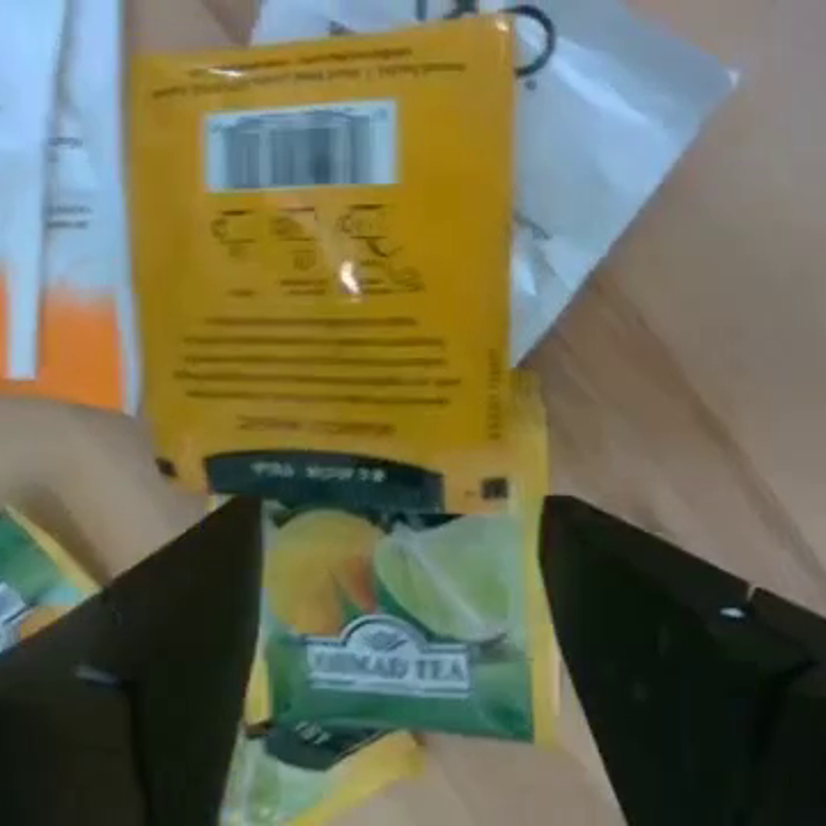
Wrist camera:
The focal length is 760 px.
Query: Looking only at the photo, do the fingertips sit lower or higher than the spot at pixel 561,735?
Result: higher
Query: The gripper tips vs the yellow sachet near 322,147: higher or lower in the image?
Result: lower
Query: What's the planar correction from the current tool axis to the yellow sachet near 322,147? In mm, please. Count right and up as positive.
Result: -14, 53
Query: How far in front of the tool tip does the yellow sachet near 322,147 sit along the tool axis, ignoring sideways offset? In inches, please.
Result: 1.0
